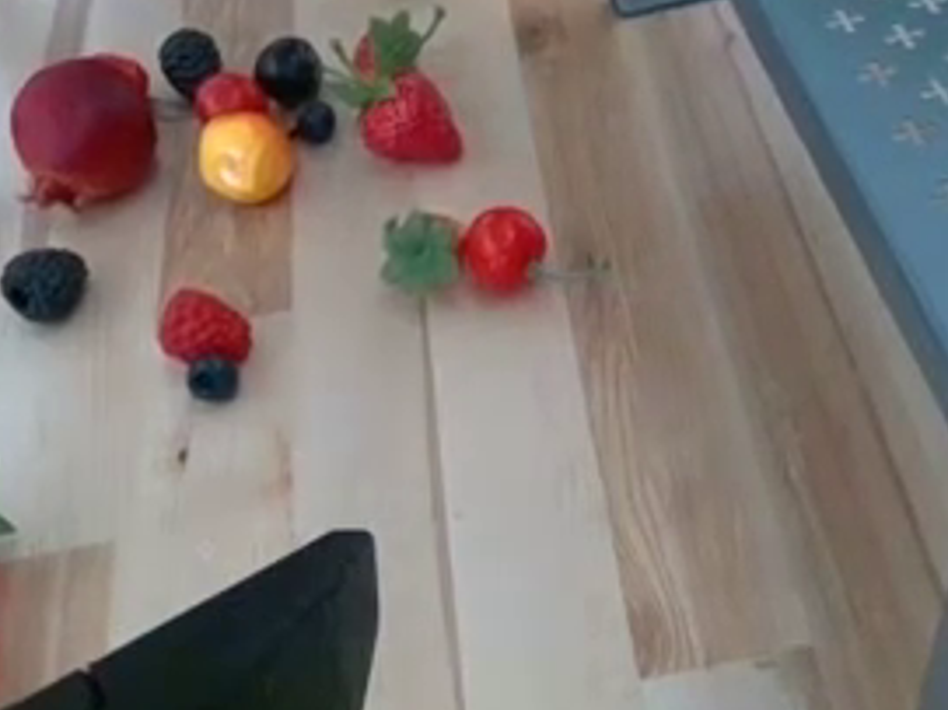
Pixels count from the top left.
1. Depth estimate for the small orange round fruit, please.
about 38 centimetres
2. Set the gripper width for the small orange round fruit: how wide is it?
about 3 centimetres
